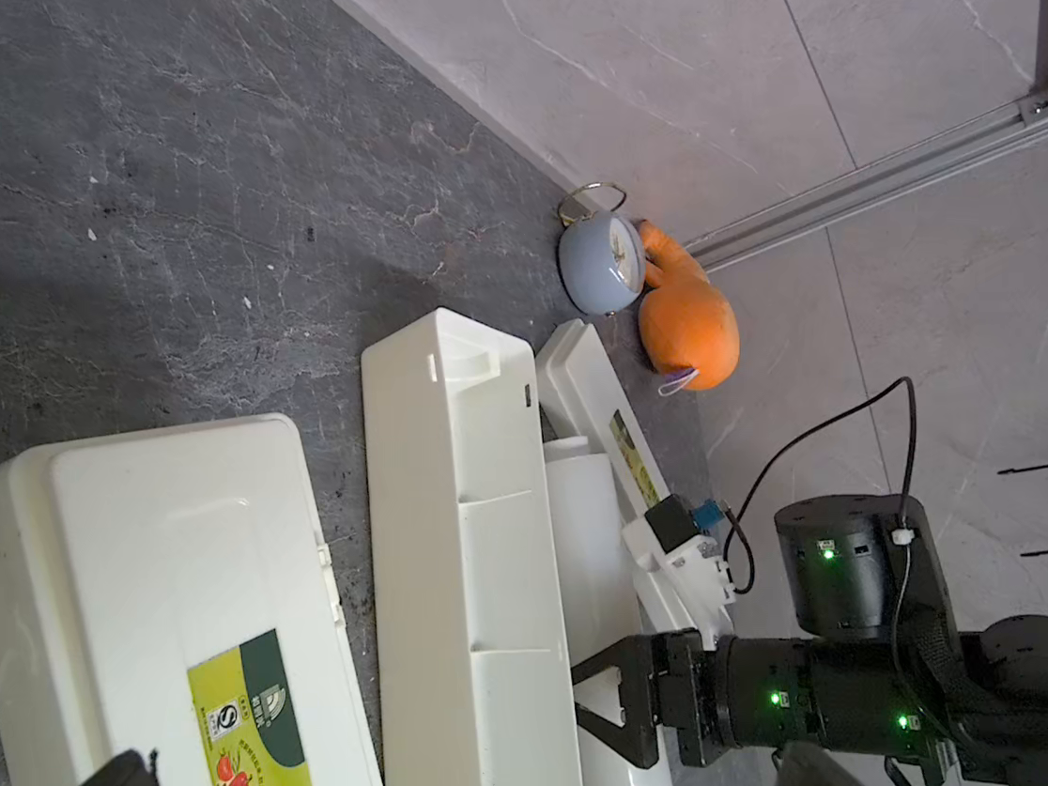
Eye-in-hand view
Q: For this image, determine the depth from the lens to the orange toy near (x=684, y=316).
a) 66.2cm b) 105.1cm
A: a
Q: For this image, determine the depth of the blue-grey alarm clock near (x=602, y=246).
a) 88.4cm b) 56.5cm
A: b
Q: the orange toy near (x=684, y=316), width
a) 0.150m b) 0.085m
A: b
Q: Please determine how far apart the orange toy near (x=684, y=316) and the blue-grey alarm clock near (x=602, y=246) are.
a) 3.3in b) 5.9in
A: b
